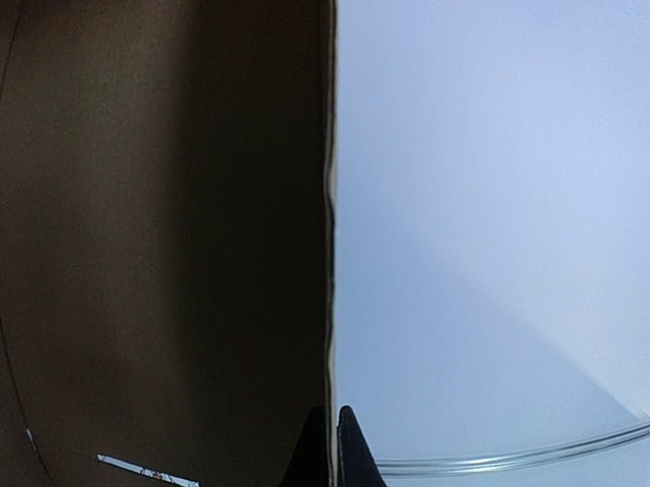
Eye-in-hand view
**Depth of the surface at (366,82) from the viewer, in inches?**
20.3in

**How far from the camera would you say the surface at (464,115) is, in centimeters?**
50.1cm

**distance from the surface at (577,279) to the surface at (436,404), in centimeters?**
35.7cm

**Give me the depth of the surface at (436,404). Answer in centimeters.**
59.9cm

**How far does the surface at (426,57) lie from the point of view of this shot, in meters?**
0.492m

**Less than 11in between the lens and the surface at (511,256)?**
no

